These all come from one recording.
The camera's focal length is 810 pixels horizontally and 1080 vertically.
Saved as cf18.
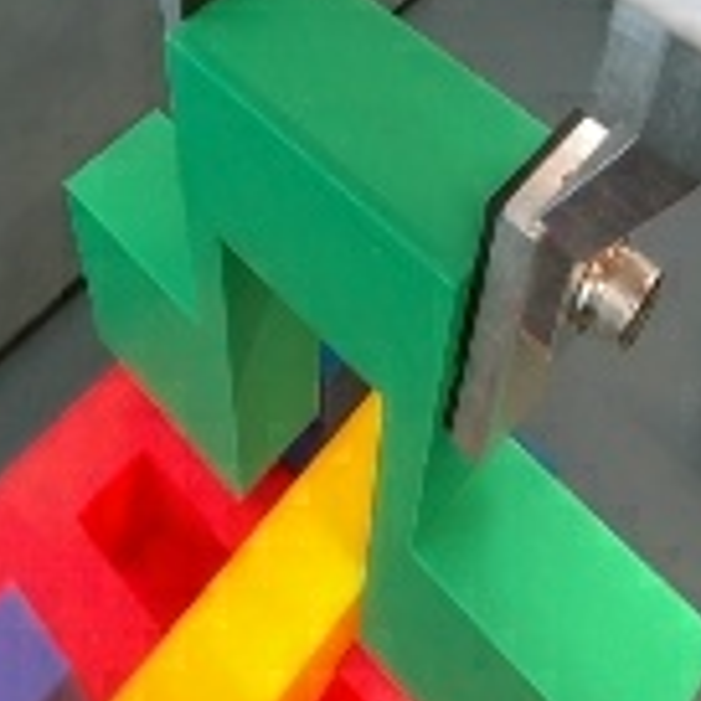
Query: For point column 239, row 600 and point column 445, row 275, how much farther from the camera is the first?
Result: Approximately 5.1 in.
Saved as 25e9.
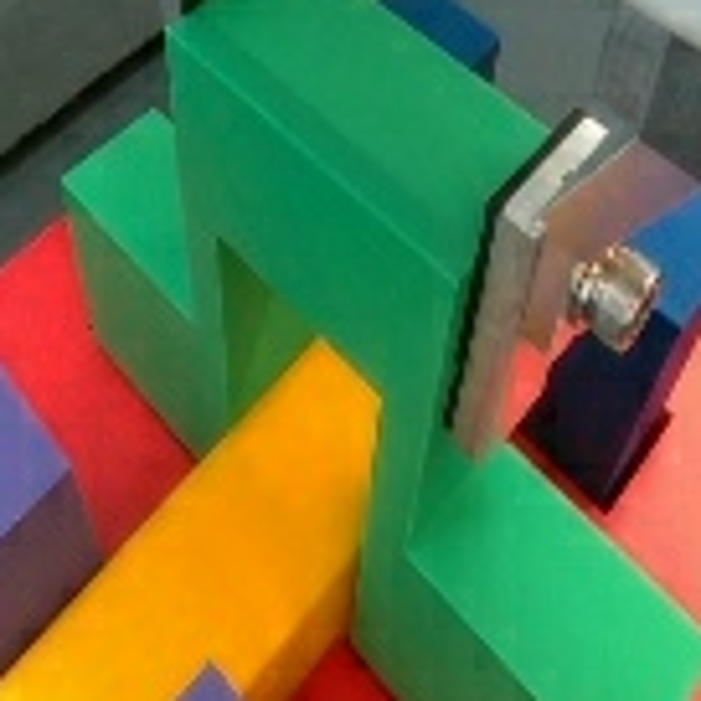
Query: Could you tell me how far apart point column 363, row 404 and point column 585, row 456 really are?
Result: Approximately 2.3 in.
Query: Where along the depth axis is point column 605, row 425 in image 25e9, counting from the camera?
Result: Approximately 7.8 in.
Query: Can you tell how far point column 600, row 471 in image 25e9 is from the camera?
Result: Approximately 8.1 in.
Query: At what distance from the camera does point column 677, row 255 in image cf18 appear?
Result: Approximately 18.0 in.
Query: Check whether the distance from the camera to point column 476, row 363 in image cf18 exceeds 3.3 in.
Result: Yes.
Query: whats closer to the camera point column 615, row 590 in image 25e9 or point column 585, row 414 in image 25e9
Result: Point column 615, row 590 in image 25e9.
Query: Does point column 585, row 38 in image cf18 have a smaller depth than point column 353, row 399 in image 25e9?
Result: No.
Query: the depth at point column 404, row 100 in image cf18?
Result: Approximately 5.6 in.
